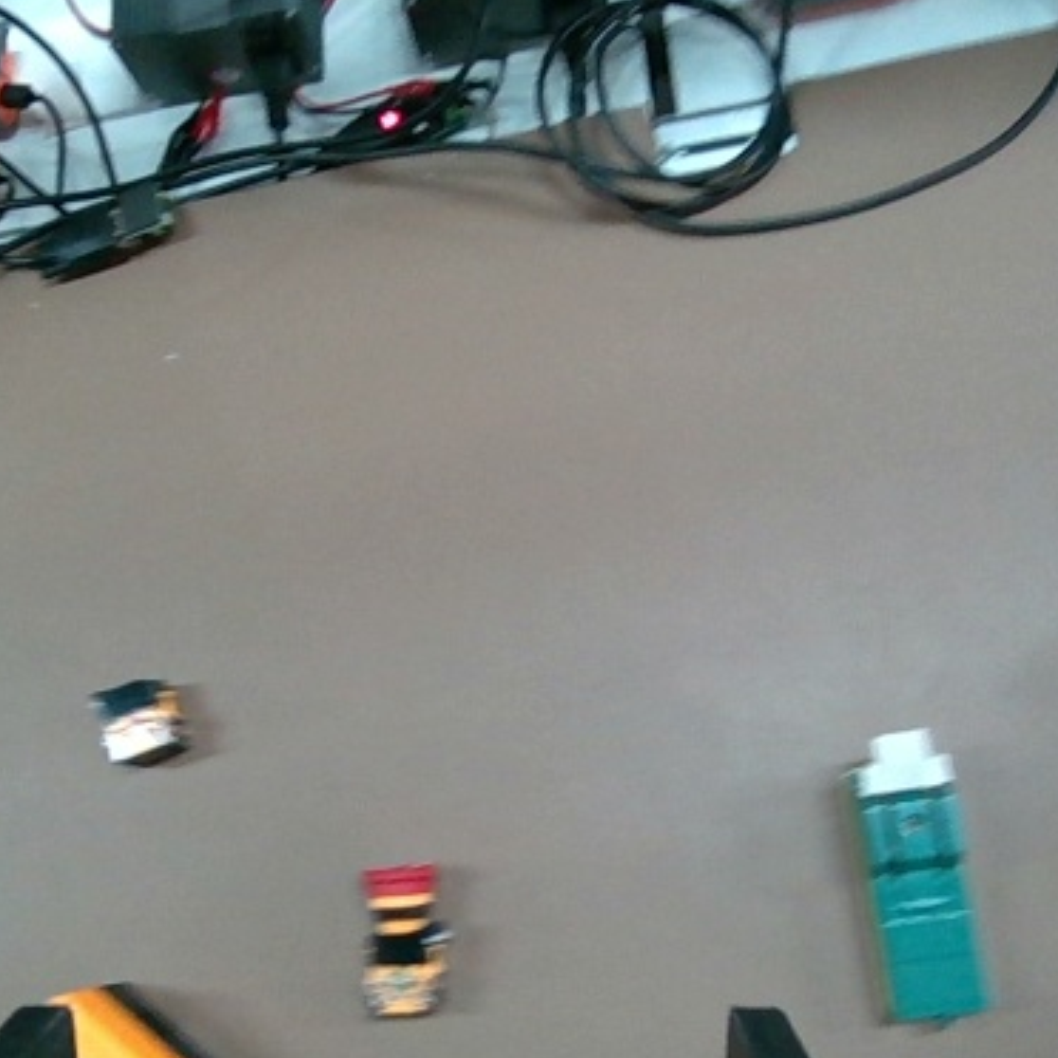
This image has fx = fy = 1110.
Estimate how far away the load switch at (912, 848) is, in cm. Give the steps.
Physical size ≈ 13.7 cm
Edge pixels: (894, 732), (939, 1021)
Size in the image = √((939 − 894)² + (1021 − 732)²) = 292 px
Depth = focal length × physical size ÷ size in the image = 1110 × 13.7 ÷ 292 = 52.1 cm
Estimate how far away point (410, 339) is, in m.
0.65
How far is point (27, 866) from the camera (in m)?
0.63
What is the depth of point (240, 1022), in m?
0.59
